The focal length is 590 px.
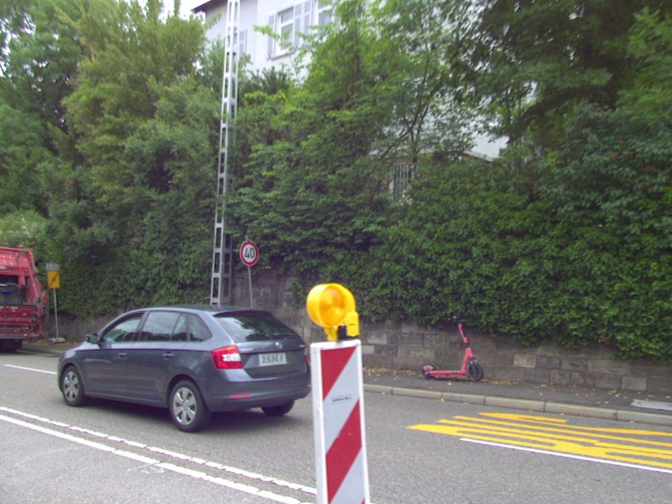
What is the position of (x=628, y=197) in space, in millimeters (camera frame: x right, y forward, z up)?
(4553, 9871, 812)

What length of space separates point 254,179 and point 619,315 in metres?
9.05

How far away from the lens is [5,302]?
58.7 ft

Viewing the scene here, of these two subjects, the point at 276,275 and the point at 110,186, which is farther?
the point at 110,186

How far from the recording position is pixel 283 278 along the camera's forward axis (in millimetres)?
14537

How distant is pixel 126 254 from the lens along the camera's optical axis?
1828 centimetres

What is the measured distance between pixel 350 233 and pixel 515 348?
160 inches

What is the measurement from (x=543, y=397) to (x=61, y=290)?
18104 mm

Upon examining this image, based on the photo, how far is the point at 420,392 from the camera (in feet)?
33.6

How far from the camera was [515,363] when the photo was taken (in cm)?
1092

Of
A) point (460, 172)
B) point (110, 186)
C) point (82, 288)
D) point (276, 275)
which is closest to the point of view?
point (460, 172)

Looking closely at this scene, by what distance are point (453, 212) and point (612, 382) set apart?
12.6 ft

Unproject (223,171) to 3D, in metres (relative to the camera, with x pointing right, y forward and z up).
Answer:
(-3.50, 18.13, 2.41)

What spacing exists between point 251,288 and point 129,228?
18.2 ft

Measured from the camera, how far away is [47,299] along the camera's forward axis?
17818 millimetres

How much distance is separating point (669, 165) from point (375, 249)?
5.46m

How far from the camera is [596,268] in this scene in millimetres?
9664

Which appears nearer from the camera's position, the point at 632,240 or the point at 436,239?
the point at 632,240

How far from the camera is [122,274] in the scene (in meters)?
18.3

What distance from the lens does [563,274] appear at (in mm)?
10203

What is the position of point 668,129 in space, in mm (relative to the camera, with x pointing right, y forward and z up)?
(4695, 9090, 1669)

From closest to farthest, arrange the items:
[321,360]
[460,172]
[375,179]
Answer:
[321,360] → [460,172] → [375,179]

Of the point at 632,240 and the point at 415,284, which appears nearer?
the point at 632,240
